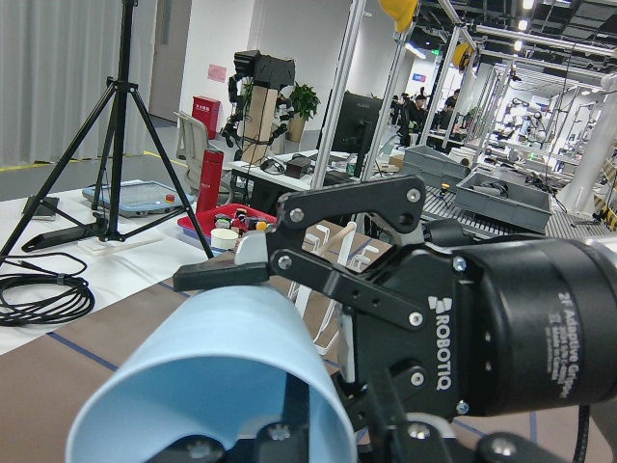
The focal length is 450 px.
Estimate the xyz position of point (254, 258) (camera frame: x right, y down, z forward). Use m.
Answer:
(-0.023, 0.010, 0.181)

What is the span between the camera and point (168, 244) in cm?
124.0

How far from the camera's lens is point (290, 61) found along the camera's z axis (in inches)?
90.60

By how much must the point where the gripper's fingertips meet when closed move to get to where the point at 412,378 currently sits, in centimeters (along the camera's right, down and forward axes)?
(2.9, 0.3, 2.5)

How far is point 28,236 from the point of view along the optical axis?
1105 millimetres

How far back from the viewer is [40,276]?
0.93m

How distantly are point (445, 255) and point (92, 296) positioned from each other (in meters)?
0.89

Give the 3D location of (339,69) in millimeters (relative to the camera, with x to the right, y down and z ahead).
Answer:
(88, -501, 1370)

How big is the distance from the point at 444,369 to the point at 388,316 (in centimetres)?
3.6

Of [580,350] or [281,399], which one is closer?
[580,350]

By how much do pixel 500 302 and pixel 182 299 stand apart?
29.79 inches

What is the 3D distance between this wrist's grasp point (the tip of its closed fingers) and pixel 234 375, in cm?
5.7

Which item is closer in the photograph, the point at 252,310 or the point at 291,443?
the point at 291,443

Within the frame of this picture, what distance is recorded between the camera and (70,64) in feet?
12.33

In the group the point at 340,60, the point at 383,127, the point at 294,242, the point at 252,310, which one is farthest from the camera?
the point at 383,127

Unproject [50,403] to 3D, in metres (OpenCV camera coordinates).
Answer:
(-0.327, 0.214, 0.560)

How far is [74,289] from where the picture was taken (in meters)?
0.89

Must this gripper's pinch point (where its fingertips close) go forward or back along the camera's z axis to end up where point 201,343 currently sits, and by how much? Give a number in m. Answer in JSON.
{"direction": "back", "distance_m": 0.036}

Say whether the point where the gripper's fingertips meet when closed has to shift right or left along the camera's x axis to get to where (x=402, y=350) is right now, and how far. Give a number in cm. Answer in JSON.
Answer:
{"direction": "right", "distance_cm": 2.6}

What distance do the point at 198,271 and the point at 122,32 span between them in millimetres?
985

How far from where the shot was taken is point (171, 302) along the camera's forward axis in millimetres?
836

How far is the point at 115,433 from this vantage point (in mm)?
153

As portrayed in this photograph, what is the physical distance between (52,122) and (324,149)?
3349 millimetres

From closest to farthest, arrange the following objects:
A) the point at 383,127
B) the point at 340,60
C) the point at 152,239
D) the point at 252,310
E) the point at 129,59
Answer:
the point at 252,310 < the point at 129,59 < the point at 152,239 < the point at 340,60 < the point at 383,127

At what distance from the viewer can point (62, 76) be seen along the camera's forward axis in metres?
3.73

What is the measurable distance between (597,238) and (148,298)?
0.77 meters

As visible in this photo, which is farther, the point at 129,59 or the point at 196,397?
the point at 129,59
